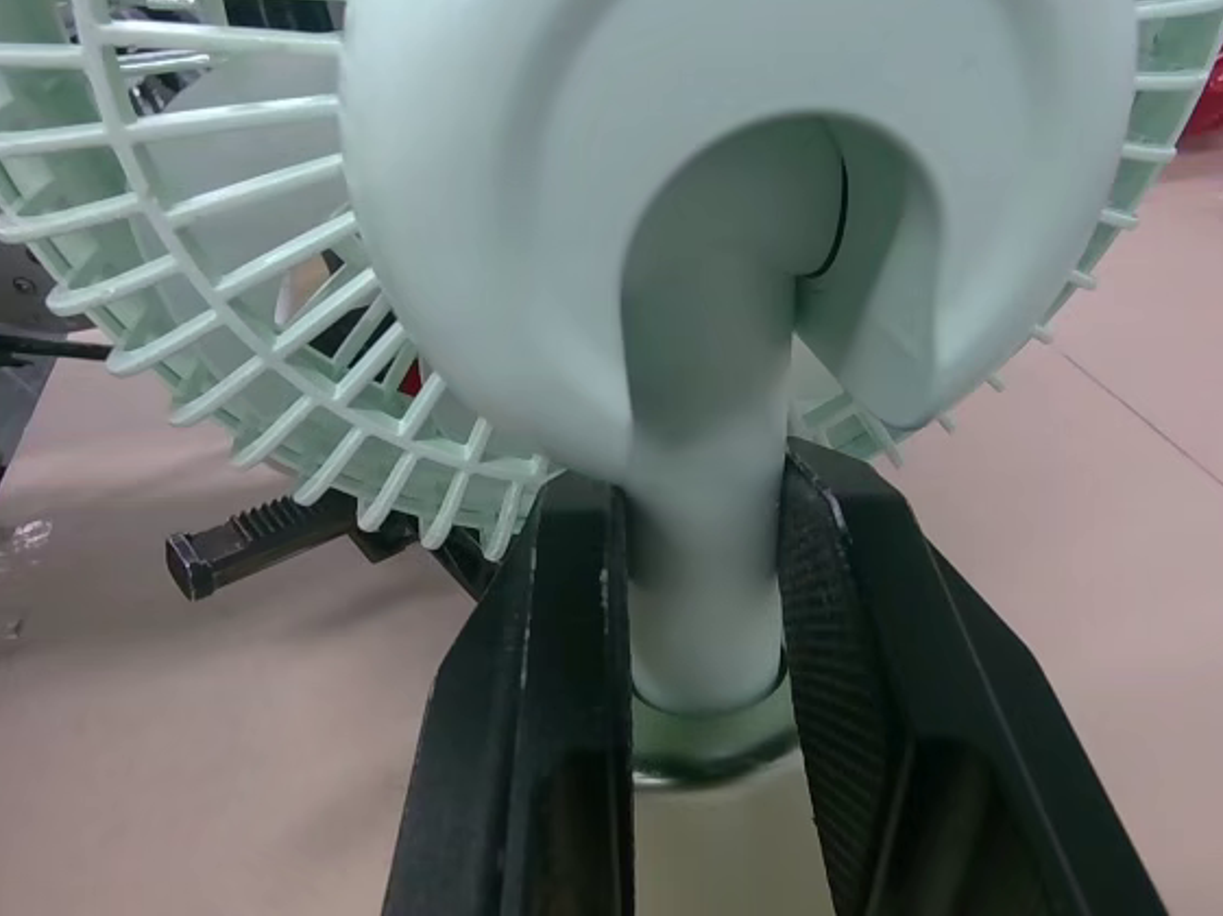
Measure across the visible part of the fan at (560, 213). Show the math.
Physical size ≈ 11.8 cm
Edge pixels: (3, 213), (1132, 213)
Apparent size = 1132 − 3 = 1129 px
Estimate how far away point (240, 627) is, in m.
0.26
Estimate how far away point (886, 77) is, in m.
0.06
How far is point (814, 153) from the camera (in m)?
0.06
